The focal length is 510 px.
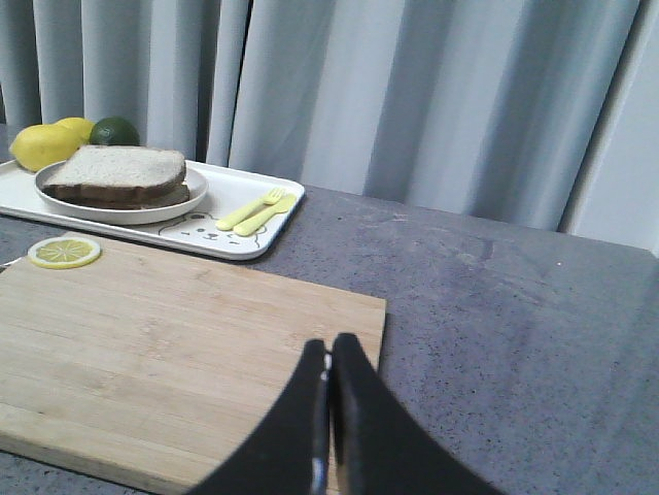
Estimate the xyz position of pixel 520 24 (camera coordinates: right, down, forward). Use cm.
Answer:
(25.6, -27.8, 67.4)

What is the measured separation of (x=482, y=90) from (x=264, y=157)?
0.348m

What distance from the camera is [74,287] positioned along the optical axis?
0.427 meters

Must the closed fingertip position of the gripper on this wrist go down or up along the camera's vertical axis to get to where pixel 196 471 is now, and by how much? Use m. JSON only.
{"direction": "down", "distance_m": 0.099}

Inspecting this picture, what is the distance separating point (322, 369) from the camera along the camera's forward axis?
9.6 cm

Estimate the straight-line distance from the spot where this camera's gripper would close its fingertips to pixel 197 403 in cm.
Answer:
24.1

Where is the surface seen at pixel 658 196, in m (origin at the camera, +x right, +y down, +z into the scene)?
(0.465, -0.055, 0.715)

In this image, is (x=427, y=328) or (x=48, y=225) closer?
(x=427, y=328)

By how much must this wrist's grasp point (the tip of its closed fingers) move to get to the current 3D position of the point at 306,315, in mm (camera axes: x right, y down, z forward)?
(-20, 37, 321)

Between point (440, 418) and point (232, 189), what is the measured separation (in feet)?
1.516

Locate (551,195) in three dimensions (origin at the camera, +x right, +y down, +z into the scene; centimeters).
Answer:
(33.9, -6.0, 76.9)

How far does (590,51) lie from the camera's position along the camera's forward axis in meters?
0.679

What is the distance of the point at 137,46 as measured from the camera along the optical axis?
0.811 metres

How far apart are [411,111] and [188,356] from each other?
21.05 inches

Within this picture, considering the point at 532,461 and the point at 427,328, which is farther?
the point at 427,328

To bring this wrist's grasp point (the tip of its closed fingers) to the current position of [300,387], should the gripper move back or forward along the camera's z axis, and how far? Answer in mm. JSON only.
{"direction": "back", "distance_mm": 27}

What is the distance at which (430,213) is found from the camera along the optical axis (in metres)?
0.768

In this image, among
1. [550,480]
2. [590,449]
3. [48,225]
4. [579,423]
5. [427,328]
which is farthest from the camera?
[48,225]

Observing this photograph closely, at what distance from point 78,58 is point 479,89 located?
2.079 ft

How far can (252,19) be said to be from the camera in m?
0.722

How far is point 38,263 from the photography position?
446 millimetres

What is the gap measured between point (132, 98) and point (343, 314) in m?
0.600

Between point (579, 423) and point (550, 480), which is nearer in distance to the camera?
point (550, 480)

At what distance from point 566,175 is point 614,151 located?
0.232 feet

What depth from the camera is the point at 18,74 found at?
0.845m

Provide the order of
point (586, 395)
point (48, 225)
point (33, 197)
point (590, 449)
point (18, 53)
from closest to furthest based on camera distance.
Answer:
point (590, 449) < point (586, 395) < point (48, 225) < point (33, 197) < point (18, 53)

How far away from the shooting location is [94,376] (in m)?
0.338
